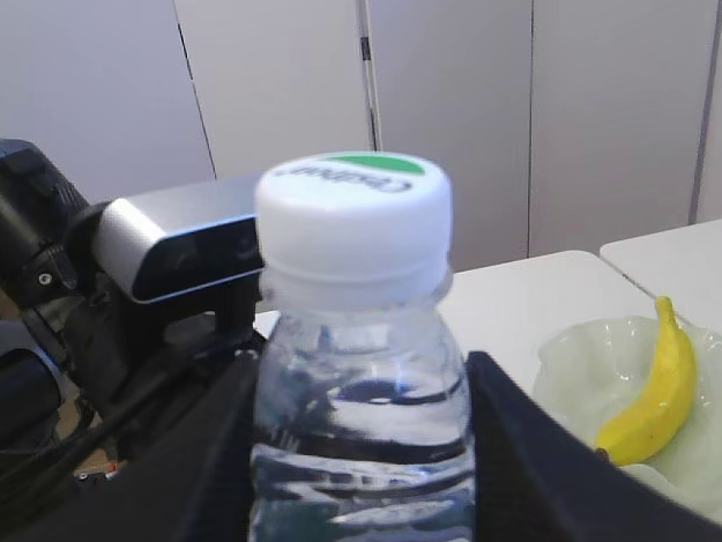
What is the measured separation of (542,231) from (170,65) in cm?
99.7

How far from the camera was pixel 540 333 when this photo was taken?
69.0 centimetres

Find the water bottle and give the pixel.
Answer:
(352,375)

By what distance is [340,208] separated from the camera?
0.08 meters

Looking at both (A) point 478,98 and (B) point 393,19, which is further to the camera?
(A) point 478,98

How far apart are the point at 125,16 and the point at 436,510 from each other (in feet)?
3.90

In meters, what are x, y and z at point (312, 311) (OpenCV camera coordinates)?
(-0.008, 0.007, 0.092)

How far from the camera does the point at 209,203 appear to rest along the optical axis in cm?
18.4

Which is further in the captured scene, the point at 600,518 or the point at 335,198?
the point at 335,198

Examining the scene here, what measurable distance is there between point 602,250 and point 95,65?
0.98 metres

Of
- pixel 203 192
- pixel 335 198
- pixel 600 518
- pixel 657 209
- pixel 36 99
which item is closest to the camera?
pixel 600 518

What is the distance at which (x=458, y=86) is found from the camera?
1276mm

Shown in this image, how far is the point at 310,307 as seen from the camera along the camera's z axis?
0.09m

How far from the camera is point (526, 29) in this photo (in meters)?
1.26

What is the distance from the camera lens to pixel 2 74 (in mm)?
1083

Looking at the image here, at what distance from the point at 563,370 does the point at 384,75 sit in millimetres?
834

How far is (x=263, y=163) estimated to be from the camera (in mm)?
1239

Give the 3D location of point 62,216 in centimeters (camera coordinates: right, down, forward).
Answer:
(-15.0, -2.7, 28.7)
